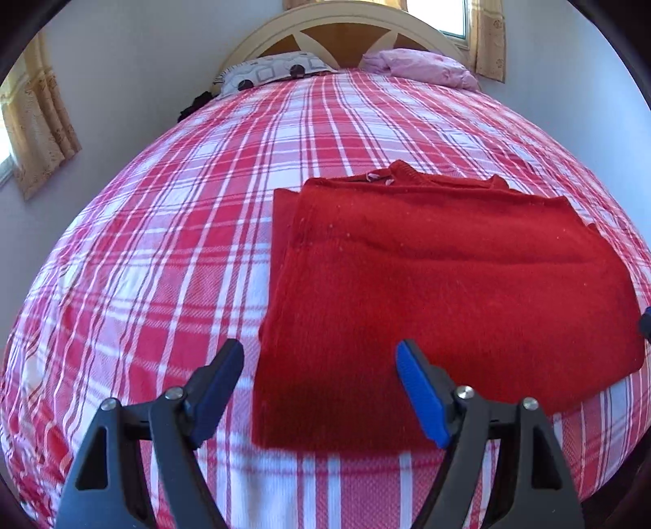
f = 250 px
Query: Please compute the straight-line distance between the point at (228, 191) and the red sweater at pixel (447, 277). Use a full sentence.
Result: A string stretched from the point at (228, 191) to the red sweater at pixel (447, 277) would measure 267mm.
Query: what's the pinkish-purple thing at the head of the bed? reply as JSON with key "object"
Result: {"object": "pillow"}
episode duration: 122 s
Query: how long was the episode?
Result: 122 s
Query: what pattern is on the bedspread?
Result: red and white plaid
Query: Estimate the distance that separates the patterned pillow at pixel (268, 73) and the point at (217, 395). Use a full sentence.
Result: The real-world distance between the patterned pillow at pixel (268, 73) and the point at (217, 395) is approximately 1333mm.
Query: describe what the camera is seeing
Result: A folded red garment lies on a bed with a checked cover, with pillows and a curved headboard behind it and dark gripper fingers in the foreground.
